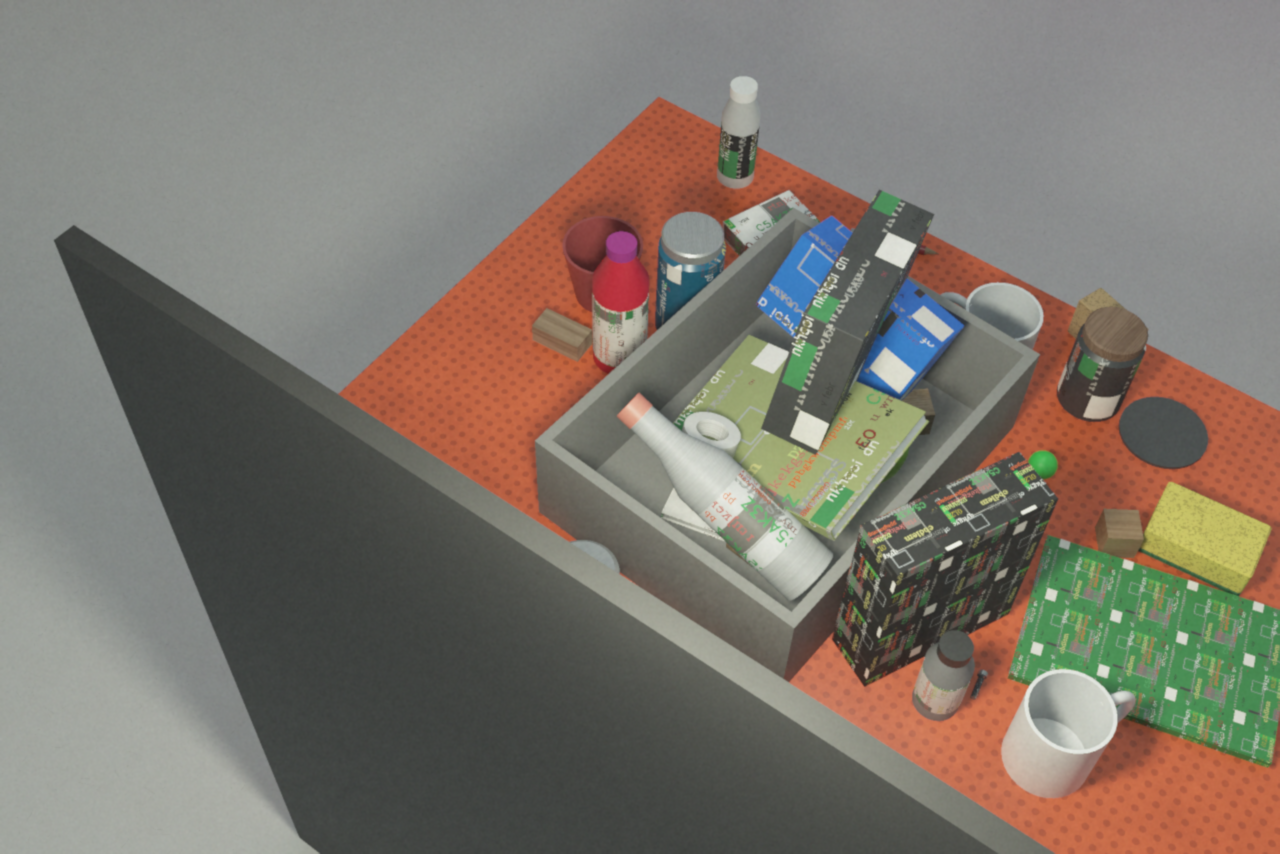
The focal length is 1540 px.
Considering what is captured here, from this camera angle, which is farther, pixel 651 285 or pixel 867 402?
pixel 651 285

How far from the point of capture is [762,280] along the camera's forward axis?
5.340ft

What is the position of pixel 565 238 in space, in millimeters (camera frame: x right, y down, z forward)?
(-79, -200, 1641)

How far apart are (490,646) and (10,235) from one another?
77.65 inches

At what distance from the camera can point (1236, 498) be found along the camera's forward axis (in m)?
1.555

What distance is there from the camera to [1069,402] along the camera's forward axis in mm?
1596

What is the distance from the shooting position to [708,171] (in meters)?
1.814

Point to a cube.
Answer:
(1119, 532)

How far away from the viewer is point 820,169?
293.5 centimetres

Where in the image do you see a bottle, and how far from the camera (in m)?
(619, 303), 1.536 m

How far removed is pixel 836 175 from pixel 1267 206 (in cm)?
81.0

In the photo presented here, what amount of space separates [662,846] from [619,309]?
0.545 meters

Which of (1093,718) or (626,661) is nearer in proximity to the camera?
(626,661)

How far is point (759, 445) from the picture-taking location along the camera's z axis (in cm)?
147.1

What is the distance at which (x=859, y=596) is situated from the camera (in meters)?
1.349

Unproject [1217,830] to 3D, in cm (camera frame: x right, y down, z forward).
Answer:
(50.3, 35.2, 134.6)

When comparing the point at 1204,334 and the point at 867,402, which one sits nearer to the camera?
the point at 867,402

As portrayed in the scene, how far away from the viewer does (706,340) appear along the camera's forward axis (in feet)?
5.237

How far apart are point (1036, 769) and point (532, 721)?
1.446 ft
